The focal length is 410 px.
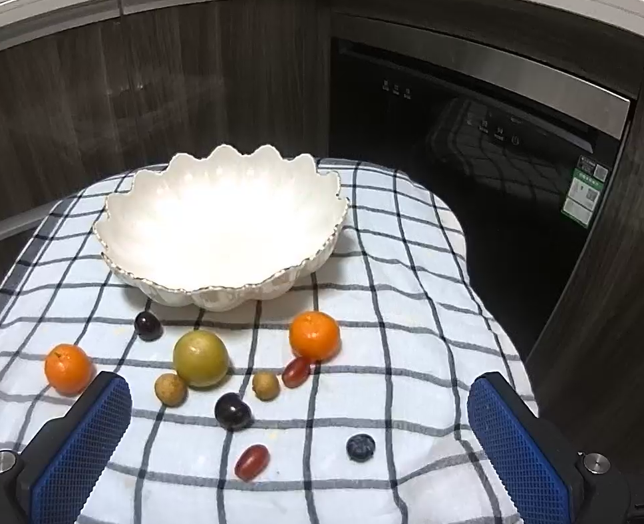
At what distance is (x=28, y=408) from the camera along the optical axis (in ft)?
0.931

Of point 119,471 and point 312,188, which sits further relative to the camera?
point 312,188

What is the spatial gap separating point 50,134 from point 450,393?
2.343 feet

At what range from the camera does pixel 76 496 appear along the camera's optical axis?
68mm

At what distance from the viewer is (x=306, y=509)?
0.249m

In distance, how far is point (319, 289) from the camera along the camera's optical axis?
0.428 metres

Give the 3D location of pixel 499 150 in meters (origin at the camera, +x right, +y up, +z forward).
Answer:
(0.252, 0.155, 0.527)

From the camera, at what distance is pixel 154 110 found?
0.672 metres

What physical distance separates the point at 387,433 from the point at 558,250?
367mm

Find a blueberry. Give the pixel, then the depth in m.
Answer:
(360, 447), 0.278 m

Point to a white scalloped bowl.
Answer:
(221, 232)

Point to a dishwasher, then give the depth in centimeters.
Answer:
[480,126], 53.9 centimeters

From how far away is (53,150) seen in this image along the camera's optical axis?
596mm

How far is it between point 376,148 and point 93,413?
0.747 meters

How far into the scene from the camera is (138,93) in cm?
63.5

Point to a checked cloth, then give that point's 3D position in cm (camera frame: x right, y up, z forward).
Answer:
(294,519), at (-1.7, -17.7, 24.3)

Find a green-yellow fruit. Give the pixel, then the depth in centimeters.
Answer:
[199, 358], 31.2 centimeters

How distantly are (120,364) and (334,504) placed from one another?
0.228 metres

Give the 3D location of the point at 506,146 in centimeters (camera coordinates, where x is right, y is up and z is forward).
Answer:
(25.7, 15.8, 51.3)

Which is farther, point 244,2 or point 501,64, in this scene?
point 244,2

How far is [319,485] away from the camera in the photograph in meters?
0.265

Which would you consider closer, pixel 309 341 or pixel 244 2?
pixel 309 341
